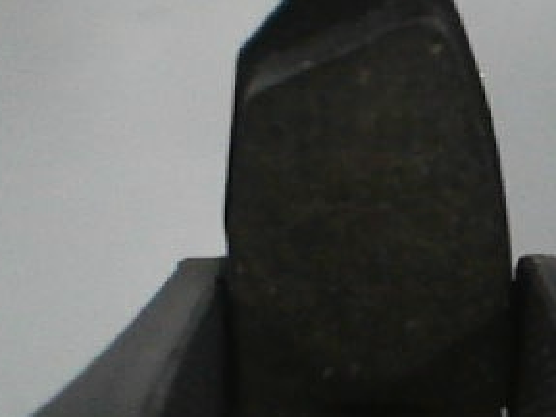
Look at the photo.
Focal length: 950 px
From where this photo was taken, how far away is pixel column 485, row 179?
119 millimeters

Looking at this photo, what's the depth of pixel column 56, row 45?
2280 millimeters

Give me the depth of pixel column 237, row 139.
121 millimeters

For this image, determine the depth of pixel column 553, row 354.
99 millimeters

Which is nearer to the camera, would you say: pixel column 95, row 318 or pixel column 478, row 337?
Pixel column 478, row 337

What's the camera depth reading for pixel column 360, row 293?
121 millimeters

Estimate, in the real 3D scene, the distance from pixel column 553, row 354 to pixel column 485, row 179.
28 millimeters

